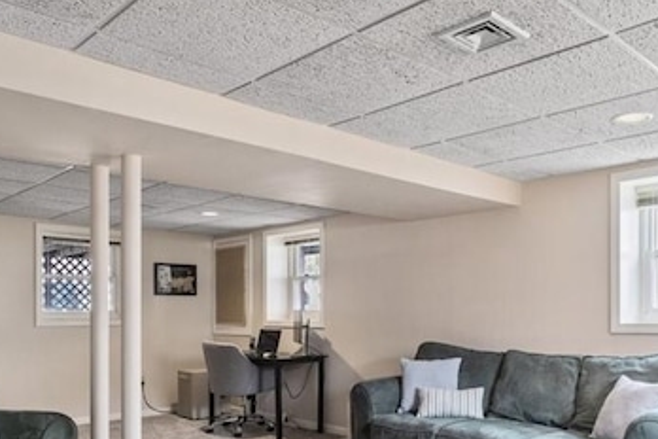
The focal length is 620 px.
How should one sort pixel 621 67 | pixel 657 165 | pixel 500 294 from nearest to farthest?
pixel 621 67
pixel 657 165
pixel 500 294

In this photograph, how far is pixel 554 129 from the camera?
3343 mm

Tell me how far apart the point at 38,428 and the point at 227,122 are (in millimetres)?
1742

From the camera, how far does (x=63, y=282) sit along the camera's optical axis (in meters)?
6.61

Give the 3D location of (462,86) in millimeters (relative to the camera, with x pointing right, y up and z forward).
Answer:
(597, 583, 2776)

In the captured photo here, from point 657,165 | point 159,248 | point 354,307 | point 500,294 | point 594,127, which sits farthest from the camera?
point 159,248

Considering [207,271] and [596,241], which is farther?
[207,271]

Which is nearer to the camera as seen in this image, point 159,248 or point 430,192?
point 430,192

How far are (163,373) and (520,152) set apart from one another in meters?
5.00

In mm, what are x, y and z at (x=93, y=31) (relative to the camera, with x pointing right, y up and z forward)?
(-823, 653, 2354)

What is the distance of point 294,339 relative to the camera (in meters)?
6.47

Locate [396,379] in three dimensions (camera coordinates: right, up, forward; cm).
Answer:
(52, -123, 460)

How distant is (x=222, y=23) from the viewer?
225 centimetres

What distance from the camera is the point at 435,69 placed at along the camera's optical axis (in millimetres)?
2599

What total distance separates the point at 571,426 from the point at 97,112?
3.24m

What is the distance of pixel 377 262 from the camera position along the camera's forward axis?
5.76 meters

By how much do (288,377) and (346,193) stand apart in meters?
2.76

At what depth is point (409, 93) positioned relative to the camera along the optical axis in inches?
114

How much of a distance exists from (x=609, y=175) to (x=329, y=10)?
9.19ft

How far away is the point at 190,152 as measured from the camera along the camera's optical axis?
327cm

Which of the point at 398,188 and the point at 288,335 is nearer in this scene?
the point at 398,188

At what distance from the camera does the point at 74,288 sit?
666cm

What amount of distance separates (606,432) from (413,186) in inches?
74.5
